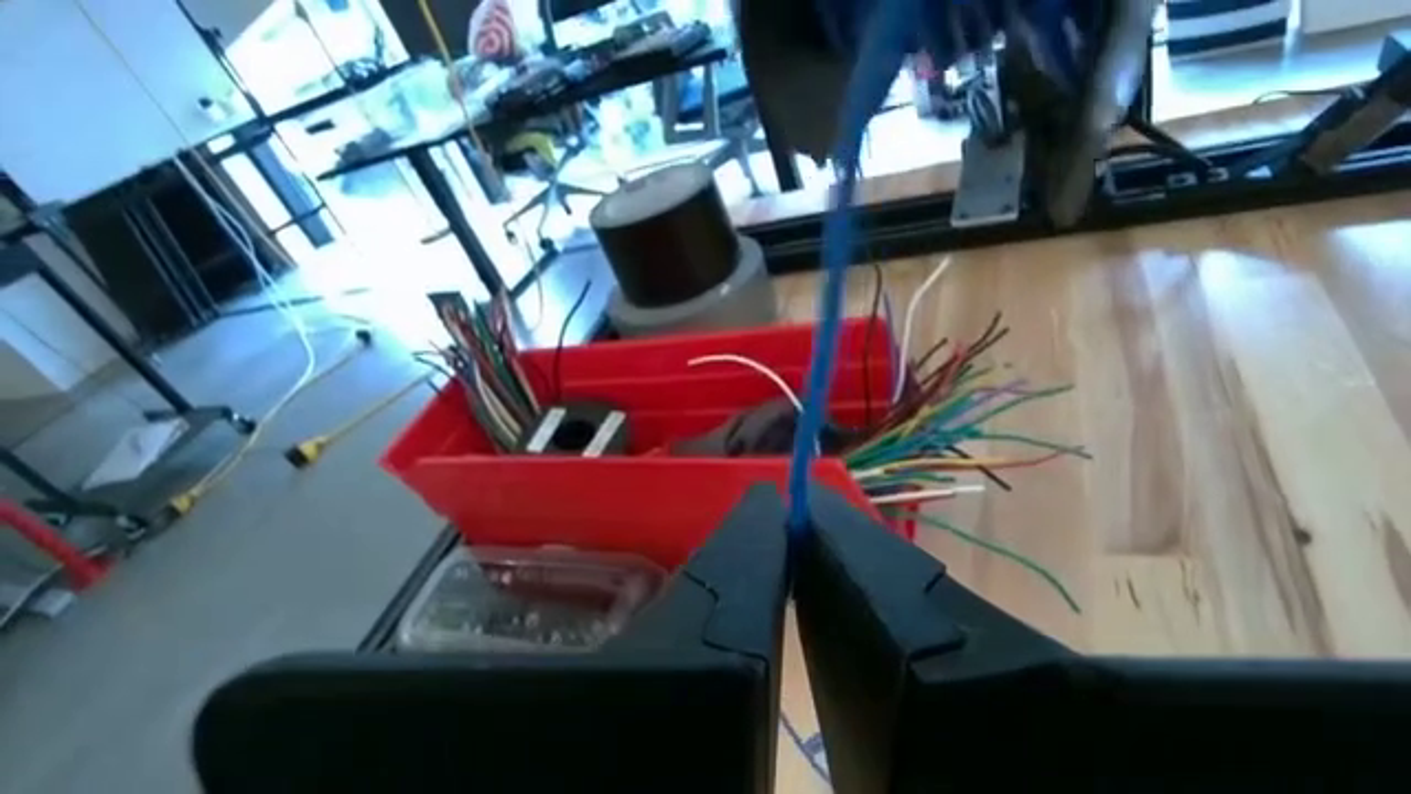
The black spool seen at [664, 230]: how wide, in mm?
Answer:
97
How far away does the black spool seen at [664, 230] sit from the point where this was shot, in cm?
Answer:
52.6
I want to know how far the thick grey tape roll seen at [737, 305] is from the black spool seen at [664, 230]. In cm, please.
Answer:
8.1
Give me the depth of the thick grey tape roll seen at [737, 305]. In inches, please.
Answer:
21.9
